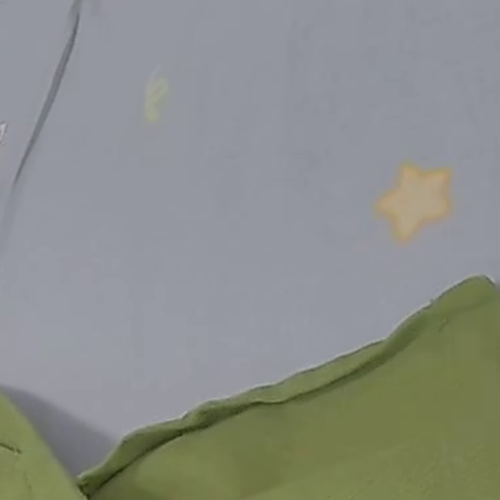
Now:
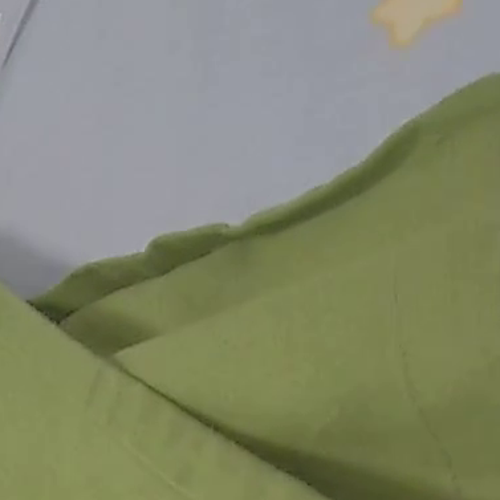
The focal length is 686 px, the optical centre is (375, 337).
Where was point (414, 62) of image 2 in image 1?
[414, 254]
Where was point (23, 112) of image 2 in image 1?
[39, 235]
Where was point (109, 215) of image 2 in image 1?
[141, 351]
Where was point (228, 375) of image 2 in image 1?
out of view
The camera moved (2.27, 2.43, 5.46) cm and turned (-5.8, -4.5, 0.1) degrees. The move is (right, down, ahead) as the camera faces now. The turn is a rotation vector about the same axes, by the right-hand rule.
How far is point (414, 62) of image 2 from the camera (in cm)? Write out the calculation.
Same point in image 1: (414, 254)
Lens distortion: too large to triangulate
Depth ≈ 19.4 cm
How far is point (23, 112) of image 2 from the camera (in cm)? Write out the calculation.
Same point in image 1: (39, 235)
Lens distortion: too large to triangulate
Depth ≈ 36.2 cm
